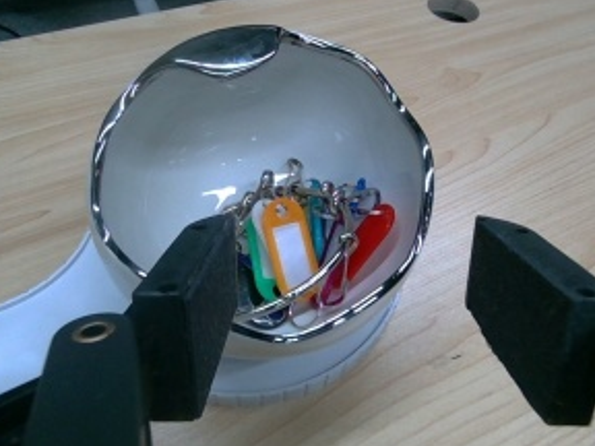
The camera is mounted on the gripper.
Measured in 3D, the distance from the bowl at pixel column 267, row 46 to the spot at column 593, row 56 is 35.8 cm.
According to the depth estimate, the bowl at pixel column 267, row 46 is 16.6 cm from the camera.
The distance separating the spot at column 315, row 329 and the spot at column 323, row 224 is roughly 6.3 cm.
